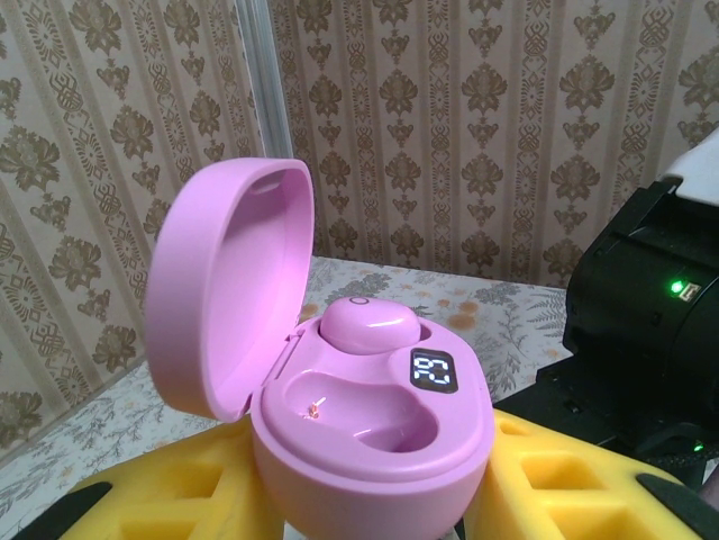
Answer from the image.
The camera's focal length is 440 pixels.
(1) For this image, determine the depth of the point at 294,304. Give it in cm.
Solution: 10.5 cm
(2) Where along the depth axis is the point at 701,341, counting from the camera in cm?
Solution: 15.2 cm
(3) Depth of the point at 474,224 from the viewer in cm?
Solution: 76.8 cm
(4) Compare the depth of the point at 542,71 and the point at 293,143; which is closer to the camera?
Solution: the point at 542,71
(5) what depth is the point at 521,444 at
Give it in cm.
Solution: 7.3 cm
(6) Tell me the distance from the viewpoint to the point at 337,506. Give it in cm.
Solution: 6.1 cm
